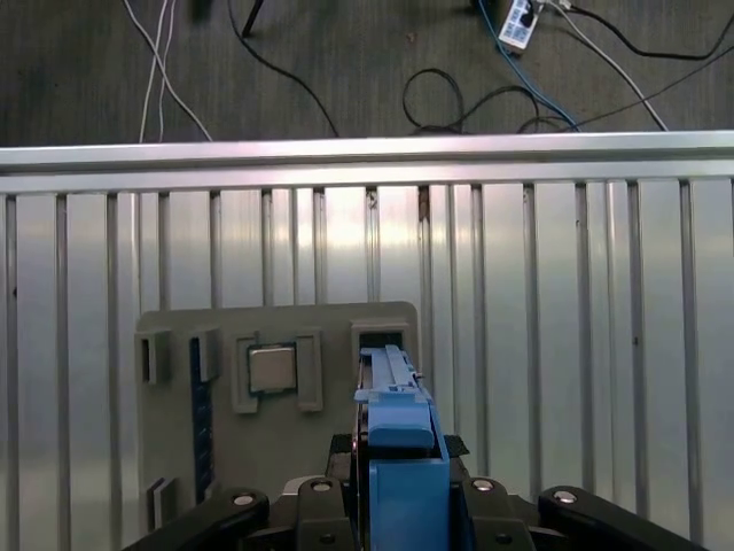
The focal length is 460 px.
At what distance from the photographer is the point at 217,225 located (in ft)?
1.155

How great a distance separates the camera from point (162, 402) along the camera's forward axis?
337 mm

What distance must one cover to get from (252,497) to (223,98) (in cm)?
126.9

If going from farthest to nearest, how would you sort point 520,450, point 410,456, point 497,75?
point 497,75 → point 520,450 → point 410,456

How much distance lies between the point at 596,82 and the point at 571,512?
1.361 metres

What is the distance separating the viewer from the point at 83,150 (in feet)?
1.142

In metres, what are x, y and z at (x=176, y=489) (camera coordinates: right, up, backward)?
(-0.139, -0.154, -0.333)

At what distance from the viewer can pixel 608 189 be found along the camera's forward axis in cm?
34.8

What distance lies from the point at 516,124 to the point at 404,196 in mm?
984

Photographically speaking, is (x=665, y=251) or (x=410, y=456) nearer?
(x=410, y=456)

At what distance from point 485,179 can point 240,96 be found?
1038mm

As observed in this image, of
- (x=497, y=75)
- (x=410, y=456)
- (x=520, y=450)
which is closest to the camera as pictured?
(x=410, y=456)

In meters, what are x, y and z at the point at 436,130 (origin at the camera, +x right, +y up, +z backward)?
(0.189, 0.394, -1.192)

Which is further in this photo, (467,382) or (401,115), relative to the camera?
(401,115)

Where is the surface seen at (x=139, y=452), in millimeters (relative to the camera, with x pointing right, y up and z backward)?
(-172, -131, -344)

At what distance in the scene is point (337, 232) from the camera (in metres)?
0.348

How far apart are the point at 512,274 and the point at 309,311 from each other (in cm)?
15.6

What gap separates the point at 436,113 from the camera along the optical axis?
119.3 centimetres

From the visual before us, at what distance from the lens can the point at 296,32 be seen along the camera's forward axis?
1.203 m

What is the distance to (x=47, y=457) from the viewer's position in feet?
1.134

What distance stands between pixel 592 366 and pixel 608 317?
0.130 feet

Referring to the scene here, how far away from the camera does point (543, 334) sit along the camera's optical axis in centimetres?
34.6

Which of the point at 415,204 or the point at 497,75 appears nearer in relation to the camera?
the point at 415,204
